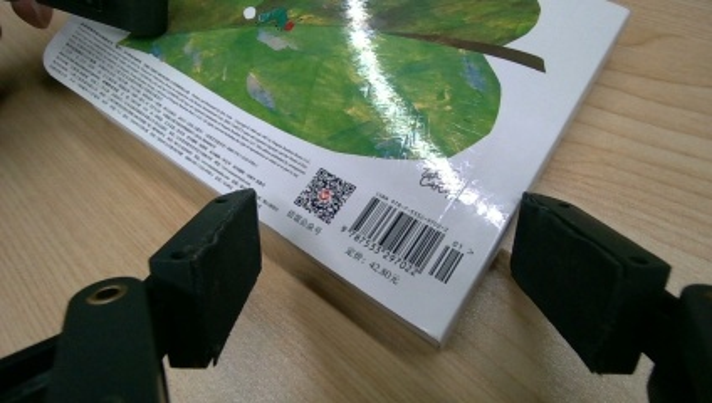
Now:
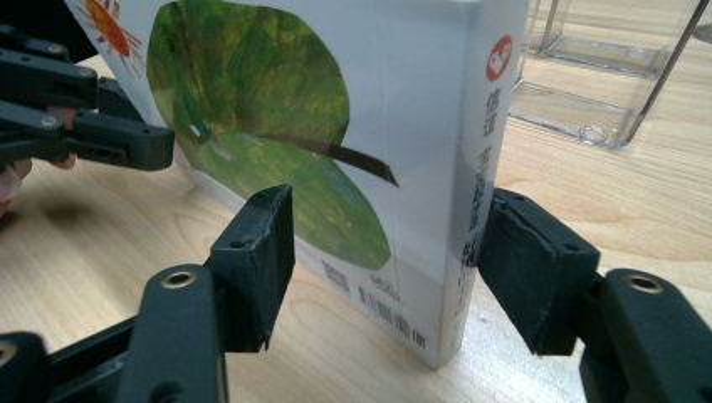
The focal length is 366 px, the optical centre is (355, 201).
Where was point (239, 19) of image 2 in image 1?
out of view
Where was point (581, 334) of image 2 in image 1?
on the gripper
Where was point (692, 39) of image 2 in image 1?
out of view
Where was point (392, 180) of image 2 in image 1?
moved
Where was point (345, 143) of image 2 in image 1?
moved
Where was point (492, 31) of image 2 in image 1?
out of view
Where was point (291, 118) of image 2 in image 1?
moved
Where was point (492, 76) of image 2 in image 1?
out of view
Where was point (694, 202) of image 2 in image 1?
out of view
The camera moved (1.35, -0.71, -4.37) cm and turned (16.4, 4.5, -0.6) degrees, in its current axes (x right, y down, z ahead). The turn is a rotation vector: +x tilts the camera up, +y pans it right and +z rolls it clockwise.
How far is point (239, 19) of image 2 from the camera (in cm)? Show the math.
Same point in image 1: out of view, so can't triangulate
Estimated depth: about 8.4 cm
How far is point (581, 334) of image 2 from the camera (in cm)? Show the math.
Same point in image 1: it moves with the camera, so can't triangulate
Estimated depth: about 7.0 cm
